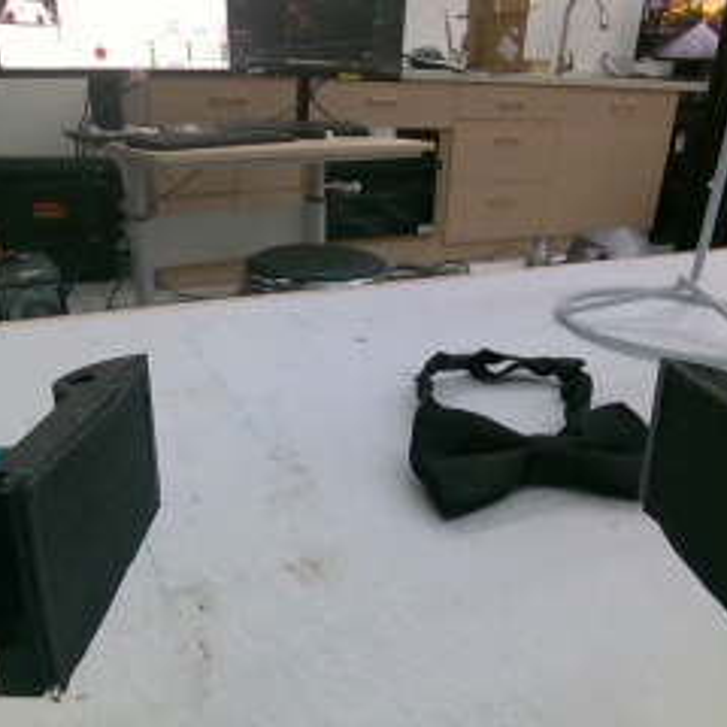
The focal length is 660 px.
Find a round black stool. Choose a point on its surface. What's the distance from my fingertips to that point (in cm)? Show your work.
Where the fingertips would meet: pixel (392, 407), depth ≈ 11.4 cm
Round black stool: pixel (301, 265), depth ≈ 141.3 cm
Forward = object depth - fingertip depth = 141.3 - 11.4 = 129.9 cm
Right of the fingertips ≈ -8.5 cm
Down from the fingertips ≈ -21.9 cm
Distance = √(forward² + right² + down²) = √(129.9² + (-8.5)² + (-21.9)²) = 132.0 cm
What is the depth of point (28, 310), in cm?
155.8
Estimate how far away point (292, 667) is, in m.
0.166
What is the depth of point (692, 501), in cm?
9.1
